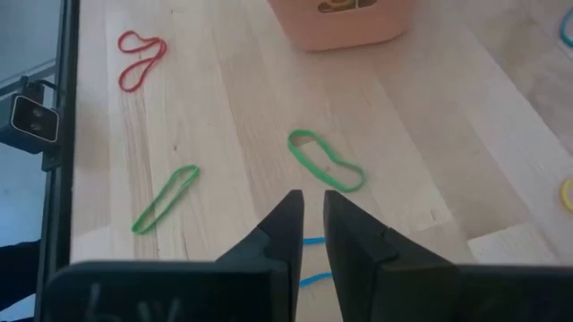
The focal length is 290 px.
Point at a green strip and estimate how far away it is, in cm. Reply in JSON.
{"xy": [320, 174], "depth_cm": 24.4}
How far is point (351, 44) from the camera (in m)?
0.263
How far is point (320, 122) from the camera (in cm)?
26.2
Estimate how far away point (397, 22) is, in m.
0.237
